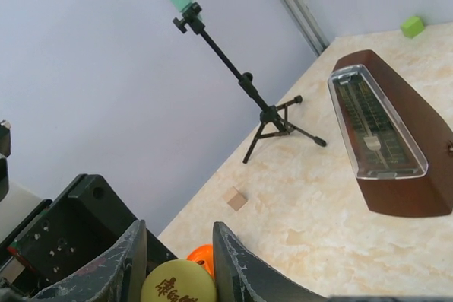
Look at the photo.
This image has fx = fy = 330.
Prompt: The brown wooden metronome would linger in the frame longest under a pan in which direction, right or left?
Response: right

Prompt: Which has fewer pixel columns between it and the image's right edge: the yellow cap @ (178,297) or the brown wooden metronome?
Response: the brown wooden metronome

